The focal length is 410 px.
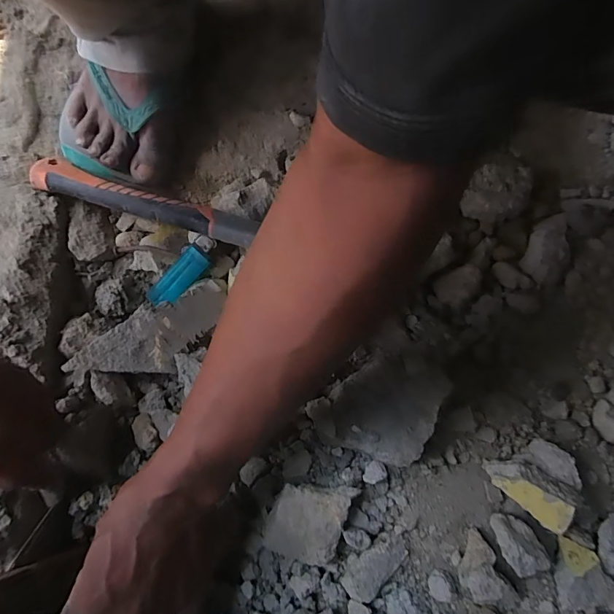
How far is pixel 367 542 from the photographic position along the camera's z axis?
0.300 metres

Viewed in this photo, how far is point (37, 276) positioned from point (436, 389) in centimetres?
35.5

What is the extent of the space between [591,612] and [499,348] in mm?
195

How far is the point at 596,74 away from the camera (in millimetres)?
135

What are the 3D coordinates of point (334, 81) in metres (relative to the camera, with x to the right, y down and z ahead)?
(0.009, -0.078, 0.142)

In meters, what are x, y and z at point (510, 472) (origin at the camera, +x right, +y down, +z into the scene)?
(0.150, 0.122, 0.302)

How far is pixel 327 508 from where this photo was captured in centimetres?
29.9

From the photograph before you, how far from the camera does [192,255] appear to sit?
1.234 ft

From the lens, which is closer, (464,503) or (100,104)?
(464,503)

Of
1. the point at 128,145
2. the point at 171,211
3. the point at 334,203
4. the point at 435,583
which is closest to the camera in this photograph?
the point at 334,203

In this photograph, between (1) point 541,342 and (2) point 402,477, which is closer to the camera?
(2) point 402,477

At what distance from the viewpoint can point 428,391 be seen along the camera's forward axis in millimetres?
320

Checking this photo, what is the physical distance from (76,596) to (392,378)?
0.836 ft

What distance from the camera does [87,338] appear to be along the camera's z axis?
1.212 ft

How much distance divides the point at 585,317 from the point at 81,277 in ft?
1.551

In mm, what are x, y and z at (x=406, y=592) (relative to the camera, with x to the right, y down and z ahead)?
(73, 209, 301)

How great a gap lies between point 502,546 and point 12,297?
43.2 cm

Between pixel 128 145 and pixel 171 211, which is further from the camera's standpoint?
pixel 128 145

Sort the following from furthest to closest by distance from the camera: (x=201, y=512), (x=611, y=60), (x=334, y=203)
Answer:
(x=201, y=512) > (x=334, y=203) > (x=611, y=60)

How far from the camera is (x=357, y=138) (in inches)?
5.79

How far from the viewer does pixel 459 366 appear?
0.361 m

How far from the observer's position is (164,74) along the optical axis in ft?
1.281

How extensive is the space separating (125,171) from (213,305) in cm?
16.4
